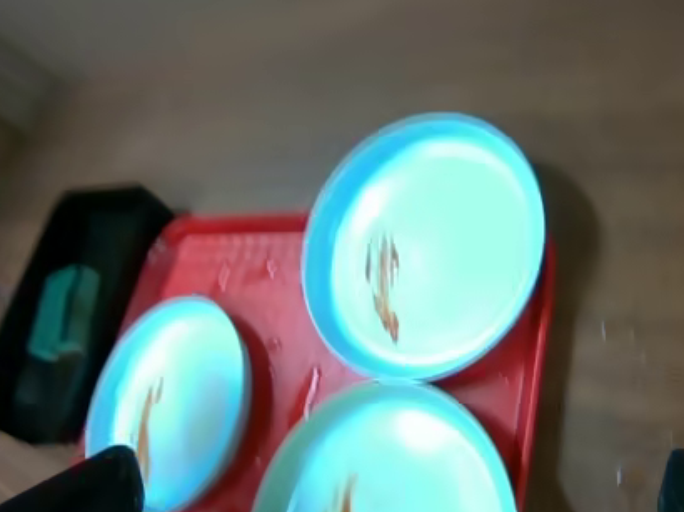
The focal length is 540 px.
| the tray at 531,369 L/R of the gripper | Right |
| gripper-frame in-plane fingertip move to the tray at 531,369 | 7.5 cm right, 11.0 cm down |
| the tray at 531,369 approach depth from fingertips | 19.3 cm |
